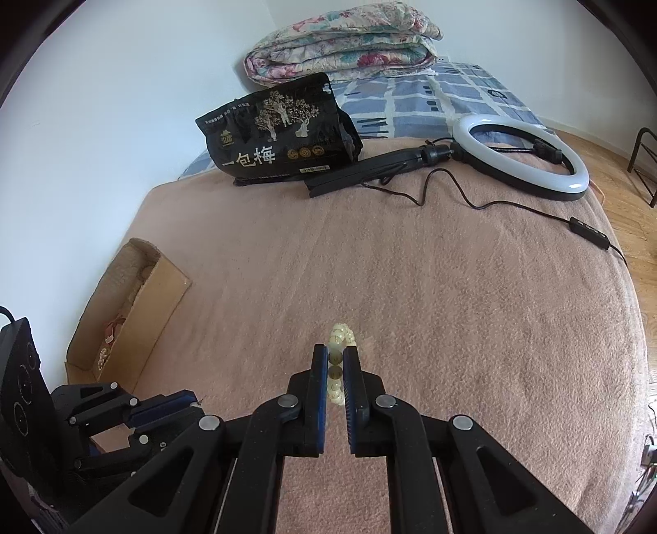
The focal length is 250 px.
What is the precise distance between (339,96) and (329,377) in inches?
31.01

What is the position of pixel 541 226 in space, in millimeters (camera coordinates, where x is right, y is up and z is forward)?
(248, 69, 214)

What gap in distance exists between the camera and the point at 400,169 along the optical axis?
303 millimetres

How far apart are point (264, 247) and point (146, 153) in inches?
22.72

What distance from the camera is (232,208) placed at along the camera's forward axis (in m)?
0.375

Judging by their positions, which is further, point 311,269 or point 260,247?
point 260,247

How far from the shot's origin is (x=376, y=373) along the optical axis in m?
0.191

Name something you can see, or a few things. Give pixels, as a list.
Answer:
- pale green bead bracelet [338, 372]
- wooden floor [624, 197]

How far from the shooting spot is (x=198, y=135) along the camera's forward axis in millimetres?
651

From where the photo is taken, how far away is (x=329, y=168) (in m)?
0.331

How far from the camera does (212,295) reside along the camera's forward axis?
0.935ft

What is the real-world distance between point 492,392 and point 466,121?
0.422m

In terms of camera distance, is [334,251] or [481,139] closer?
[334,251]

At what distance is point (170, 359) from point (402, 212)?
0.327 m

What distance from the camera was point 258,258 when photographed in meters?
0.296

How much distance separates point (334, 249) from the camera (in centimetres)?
27.2

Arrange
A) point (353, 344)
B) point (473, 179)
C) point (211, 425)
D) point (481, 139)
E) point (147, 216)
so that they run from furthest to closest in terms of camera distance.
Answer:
point (147, 216), point (481, 139), point (473, 179), point (353, 344), point (211, 425)

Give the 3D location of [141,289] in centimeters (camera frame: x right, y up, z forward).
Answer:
(-22.3, -0.4, 23.6)
